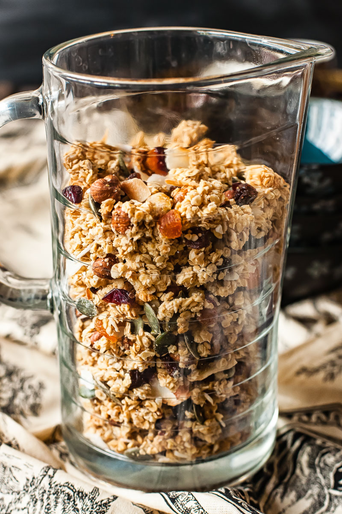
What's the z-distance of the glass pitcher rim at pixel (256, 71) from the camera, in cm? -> 30.7 cm
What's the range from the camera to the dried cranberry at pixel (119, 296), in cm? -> 32.5 cm
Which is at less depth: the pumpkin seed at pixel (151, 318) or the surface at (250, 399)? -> the pumpkin seed at pixel (151, 318)
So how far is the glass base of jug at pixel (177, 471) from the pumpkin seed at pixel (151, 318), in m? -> 0.083 m
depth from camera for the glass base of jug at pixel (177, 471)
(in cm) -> 36.7 cm
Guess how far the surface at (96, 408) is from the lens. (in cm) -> 36.5 cm
